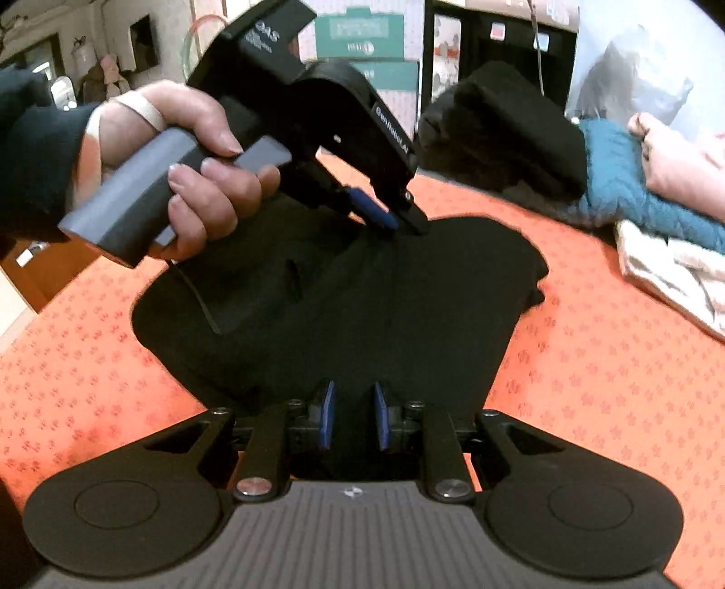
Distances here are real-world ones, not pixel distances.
Between point x=602, y=387 and point x=538, y=194, the distance is 23.8 centimetres.
Point x=604, y=115 is farther from the camera than point x=587, y=494 by 46.9 centimetres.
The estimated distance from point x=545, y=477 to point x=210, y=186 is 16.6 centimetres.
